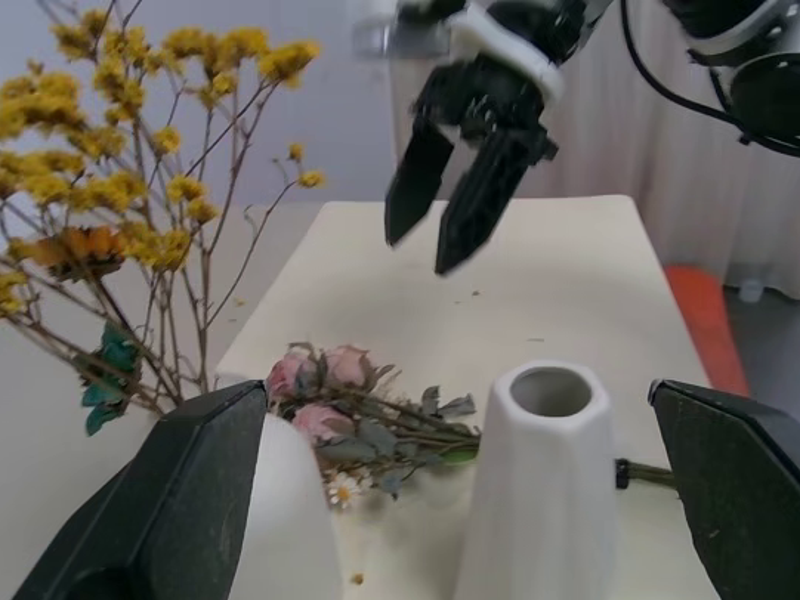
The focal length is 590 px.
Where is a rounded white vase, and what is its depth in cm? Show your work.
Pixel: (539, 557)
Opposite edges: (471, 508), (616, 528)
Size in pixels = √((616 - 471)² + (528 - 508)²) = 146 px
Real size ≈ 5.8 cm
Depth = focal length · real size / size in pixels = 590 · 5.8 / 146 = 23.4 cm
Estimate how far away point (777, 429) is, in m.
0.073
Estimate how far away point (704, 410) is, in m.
0.086
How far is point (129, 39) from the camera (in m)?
0.212
